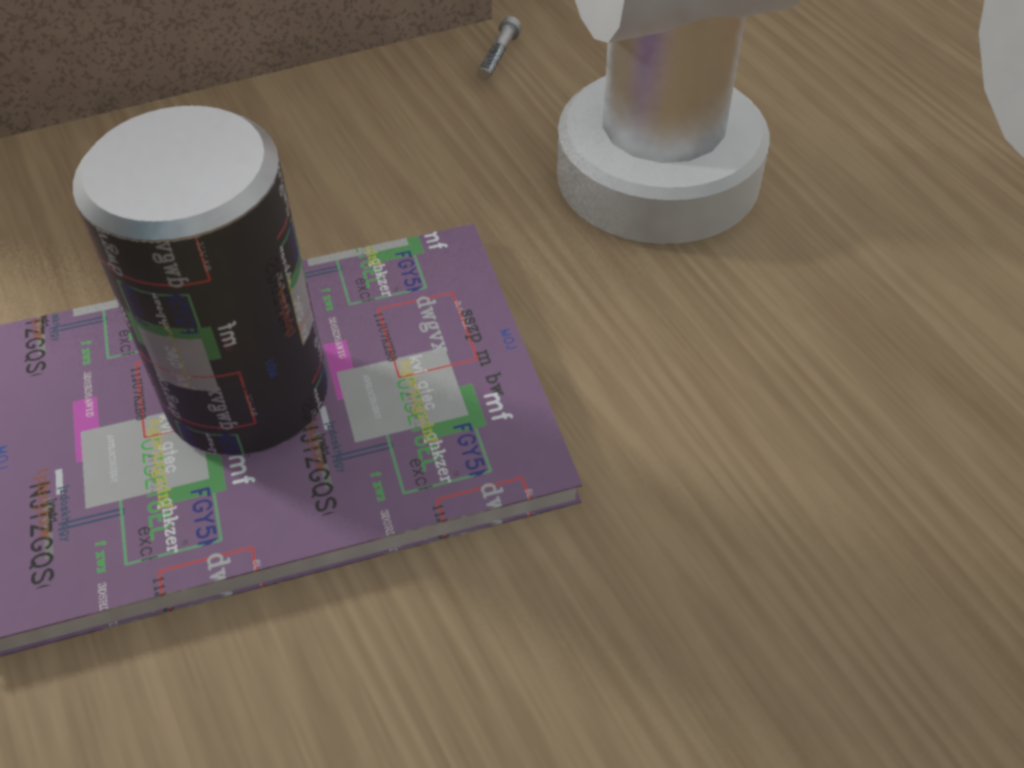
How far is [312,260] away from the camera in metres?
0.50

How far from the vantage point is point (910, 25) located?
0.63 metres

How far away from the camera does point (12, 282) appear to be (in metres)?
0.51

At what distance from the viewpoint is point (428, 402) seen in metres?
0.44

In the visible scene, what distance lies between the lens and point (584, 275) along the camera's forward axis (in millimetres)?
505

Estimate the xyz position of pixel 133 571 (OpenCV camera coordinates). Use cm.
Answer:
(-13.7, 6.8, 39.4)

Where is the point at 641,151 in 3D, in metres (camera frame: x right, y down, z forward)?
(0.060, -0.107, 0.501)

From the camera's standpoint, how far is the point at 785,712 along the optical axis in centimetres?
37.1

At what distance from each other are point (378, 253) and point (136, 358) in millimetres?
116

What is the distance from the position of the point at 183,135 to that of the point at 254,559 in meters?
0.15

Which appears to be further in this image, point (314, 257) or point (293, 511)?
point (314, 257)

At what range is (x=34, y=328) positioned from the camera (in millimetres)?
471

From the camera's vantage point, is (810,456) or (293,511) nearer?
(293,511)

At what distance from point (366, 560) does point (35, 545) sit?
122 millimetres

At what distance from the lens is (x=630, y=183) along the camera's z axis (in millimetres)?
494

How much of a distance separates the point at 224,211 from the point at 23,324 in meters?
0.18

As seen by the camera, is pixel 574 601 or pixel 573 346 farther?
pixel 573 346
